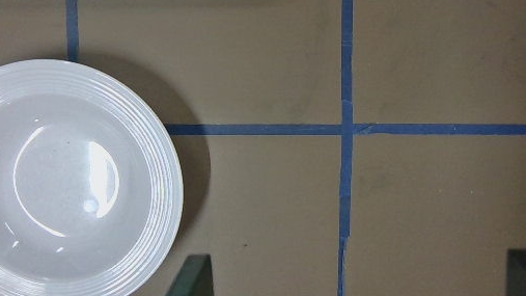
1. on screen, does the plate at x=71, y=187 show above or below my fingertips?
above
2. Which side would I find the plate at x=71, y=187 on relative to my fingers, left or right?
left
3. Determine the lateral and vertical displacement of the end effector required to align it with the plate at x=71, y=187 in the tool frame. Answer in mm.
237 left, 61 down
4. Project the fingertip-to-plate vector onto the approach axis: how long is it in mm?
267
